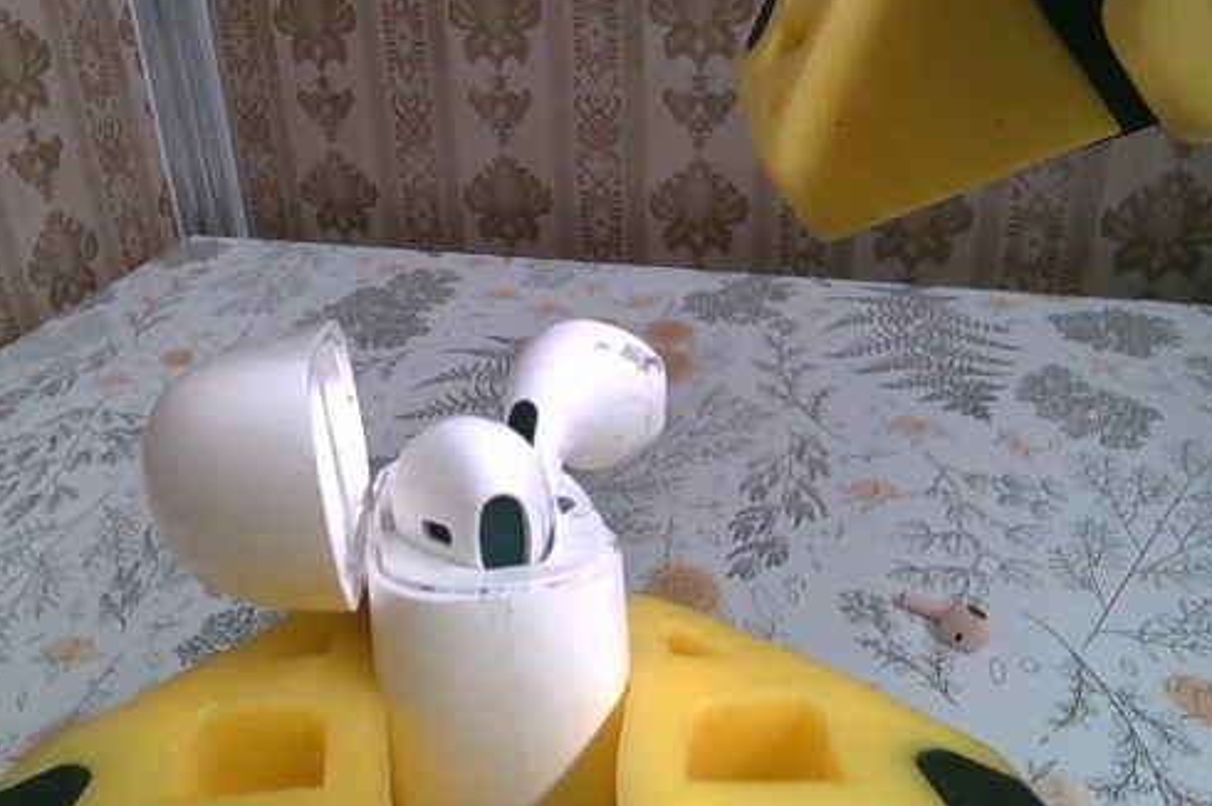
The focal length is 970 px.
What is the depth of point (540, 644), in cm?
6.7
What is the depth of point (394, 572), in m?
0.070
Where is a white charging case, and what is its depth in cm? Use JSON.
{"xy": [488, 691], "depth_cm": 6.7}
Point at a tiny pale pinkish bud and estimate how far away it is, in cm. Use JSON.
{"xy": [963, 624], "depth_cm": 31.8}
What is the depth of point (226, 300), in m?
0.649
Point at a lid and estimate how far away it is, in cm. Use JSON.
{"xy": [248, 466], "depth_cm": 6.8}
